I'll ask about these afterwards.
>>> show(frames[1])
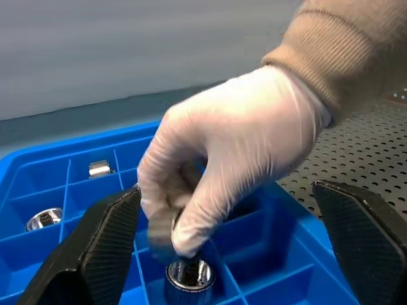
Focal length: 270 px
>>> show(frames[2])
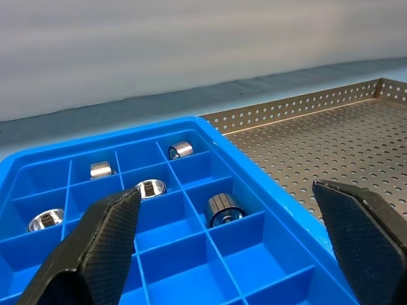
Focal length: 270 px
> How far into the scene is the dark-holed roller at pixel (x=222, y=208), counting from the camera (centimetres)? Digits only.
23.6
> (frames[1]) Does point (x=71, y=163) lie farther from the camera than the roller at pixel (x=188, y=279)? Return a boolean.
True
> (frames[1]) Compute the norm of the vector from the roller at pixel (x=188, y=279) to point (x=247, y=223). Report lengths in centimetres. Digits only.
6.5
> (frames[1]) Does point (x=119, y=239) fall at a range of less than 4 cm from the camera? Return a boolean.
False
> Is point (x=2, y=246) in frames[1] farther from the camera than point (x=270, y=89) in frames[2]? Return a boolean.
False
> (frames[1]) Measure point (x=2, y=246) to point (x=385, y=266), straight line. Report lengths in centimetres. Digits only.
25.4
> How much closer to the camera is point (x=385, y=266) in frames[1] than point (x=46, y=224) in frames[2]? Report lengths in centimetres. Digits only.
17.5
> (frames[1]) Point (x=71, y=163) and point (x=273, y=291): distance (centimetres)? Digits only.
26.1
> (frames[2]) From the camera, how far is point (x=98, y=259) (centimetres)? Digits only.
6.7
